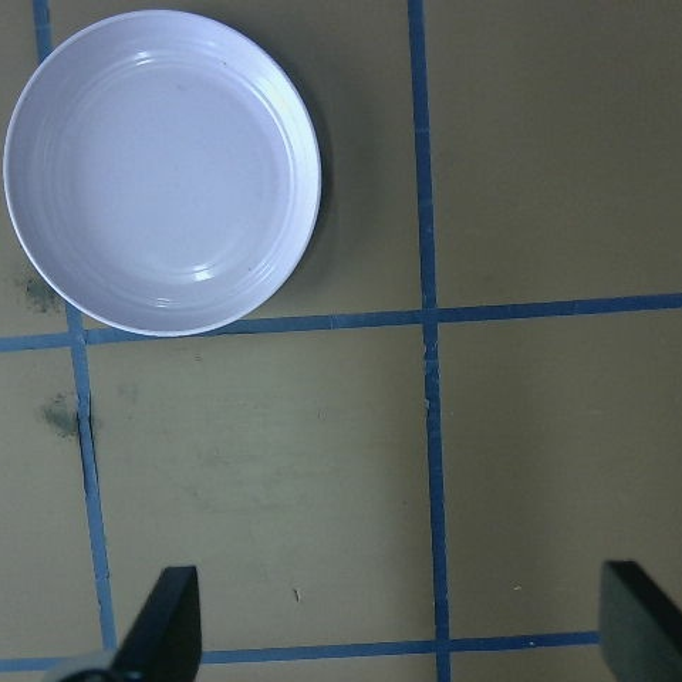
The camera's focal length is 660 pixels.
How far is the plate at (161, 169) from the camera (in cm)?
41.2
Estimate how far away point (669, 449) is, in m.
0.451
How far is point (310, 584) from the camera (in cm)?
46.6
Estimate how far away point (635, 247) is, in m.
0.434
